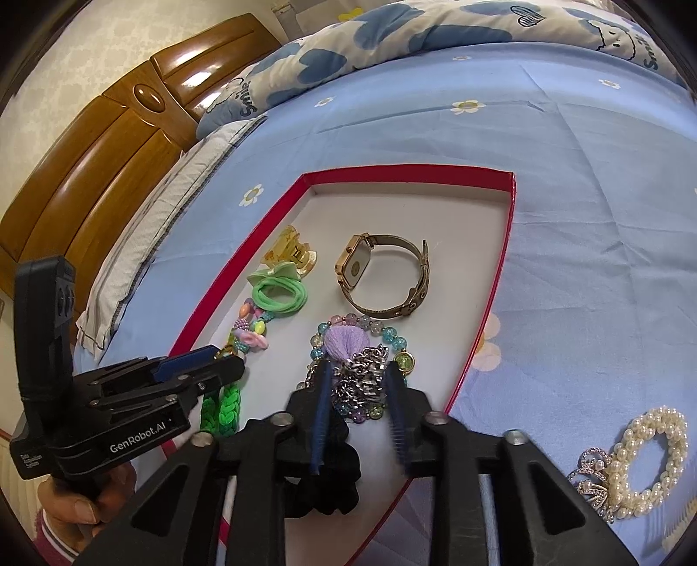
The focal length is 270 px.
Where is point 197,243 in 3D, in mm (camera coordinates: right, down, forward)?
(-238, -85, 352)

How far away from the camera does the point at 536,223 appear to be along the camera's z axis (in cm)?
14.7

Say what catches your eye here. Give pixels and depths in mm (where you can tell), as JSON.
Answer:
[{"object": "silver chain", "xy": [364, 381]}, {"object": "purple bead bracelet", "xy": [349, 338]}, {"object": "black scrunchie", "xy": [327, 470], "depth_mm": 104}, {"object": "blue flowered bedsheet", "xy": [588, 209]}, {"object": "pearl bracelet", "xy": [649, 462]}]

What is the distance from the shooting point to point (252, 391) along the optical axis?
0.172 meters

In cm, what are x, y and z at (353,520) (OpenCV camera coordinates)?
(0.0, 11.2, 10.2)

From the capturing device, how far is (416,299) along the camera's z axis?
15.2 cm

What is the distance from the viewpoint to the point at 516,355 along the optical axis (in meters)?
0.117

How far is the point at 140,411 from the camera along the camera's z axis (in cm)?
8.6

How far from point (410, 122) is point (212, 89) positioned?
110.9 centimetres

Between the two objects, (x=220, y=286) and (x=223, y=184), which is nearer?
(x=220, y=286)

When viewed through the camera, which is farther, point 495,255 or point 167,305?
point 167,305

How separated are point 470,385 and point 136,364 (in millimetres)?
226

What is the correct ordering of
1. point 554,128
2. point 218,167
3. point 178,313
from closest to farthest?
point 554,128 < point 178,313 < point 218,167

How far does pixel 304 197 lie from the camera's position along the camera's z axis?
27.1 cm

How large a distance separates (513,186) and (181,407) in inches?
8.89

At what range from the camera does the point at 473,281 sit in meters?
0.148

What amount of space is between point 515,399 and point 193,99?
131.6 cm

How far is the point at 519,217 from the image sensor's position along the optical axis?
15.6 centimetres
